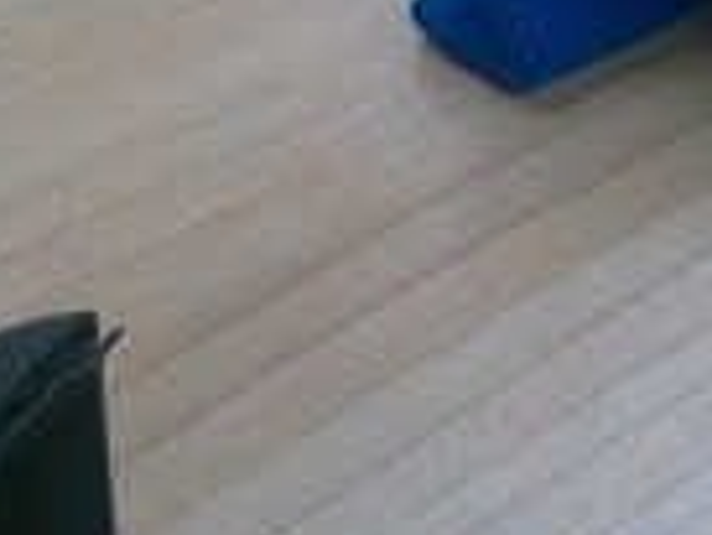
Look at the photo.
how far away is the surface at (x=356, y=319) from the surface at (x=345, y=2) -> roughly 2.5 inches
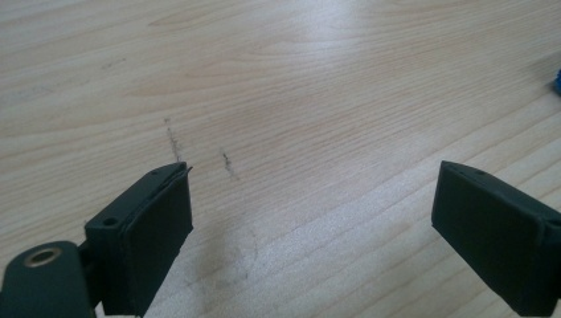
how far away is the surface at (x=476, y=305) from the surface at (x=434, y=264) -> roughly 0.7 inches
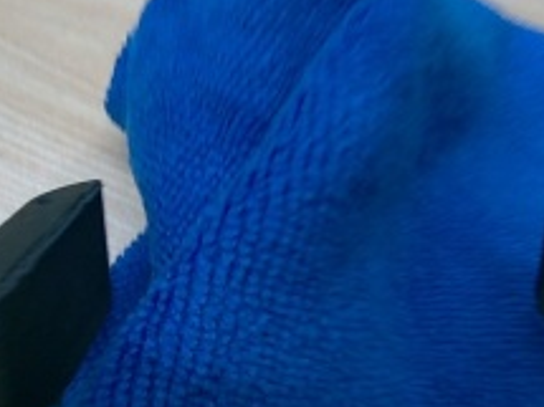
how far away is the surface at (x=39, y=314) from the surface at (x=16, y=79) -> roughly 5.4 inches
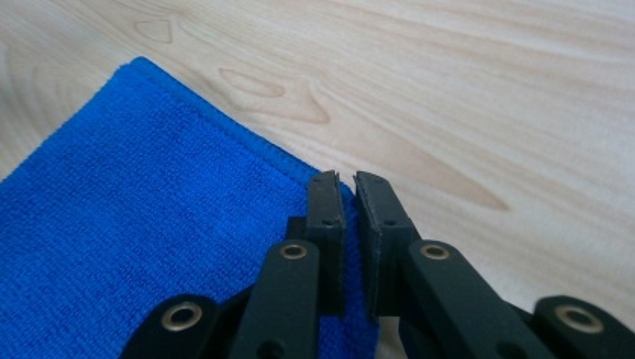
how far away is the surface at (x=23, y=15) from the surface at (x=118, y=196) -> roughly 7.1 inches
